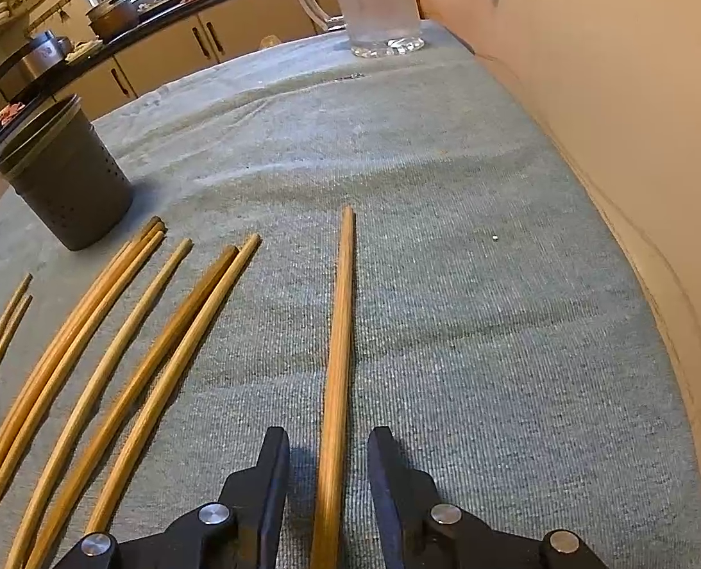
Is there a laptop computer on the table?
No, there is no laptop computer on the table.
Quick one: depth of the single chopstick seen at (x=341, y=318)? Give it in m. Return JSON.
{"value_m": 0.154}
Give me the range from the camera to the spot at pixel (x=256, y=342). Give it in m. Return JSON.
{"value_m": 0.161}
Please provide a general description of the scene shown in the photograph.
Several slender wooden sticks resembling chopsticks lie on a table covered with a blue-grey cloth, with one stick set apart between the two black jaws of a gripper. A dark cup-shaped container and a clear glass vessel also stand on the table. Kitchen cabinets and a counter with metal cookware are visible in the background, and a plain wall is on the right.
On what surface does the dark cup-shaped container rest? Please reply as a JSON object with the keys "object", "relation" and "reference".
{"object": "dark cup-shaped container", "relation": "on", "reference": "cloth-covered table"}
